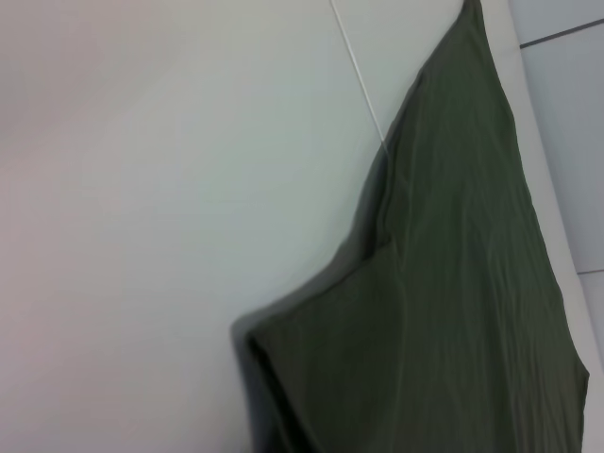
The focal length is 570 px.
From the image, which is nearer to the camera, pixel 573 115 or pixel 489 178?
pixel 489 178

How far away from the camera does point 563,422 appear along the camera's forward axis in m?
0.615

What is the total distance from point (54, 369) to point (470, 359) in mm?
310

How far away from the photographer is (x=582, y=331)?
2.798 ft

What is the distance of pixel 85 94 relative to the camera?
153mm

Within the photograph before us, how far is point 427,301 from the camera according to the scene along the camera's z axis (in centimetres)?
33.8

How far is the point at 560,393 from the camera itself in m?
0.619

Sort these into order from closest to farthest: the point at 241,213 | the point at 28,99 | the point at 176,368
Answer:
1. the point at 28,99
2. the point at 176,368
3. the point at 241,213

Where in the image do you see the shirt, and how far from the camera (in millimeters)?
[453, 312], 374 millimeters

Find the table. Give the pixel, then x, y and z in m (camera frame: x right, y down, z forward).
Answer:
(142, 237), at (-0.043, 0.002, 0.162)

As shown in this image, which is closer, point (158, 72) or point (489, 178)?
point (158, 72)

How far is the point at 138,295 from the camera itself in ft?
0.515

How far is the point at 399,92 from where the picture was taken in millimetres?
368

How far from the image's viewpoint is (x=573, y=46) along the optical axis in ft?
2.547

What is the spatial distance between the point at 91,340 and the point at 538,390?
19.56 inches

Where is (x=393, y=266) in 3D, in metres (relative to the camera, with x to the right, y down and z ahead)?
(0.045, 0.017, 0.267)

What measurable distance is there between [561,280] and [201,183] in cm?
70.0

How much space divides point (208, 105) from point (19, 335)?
101 millimetres

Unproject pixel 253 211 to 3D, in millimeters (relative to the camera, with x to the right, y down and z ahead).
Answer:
(-15, -7, 209)
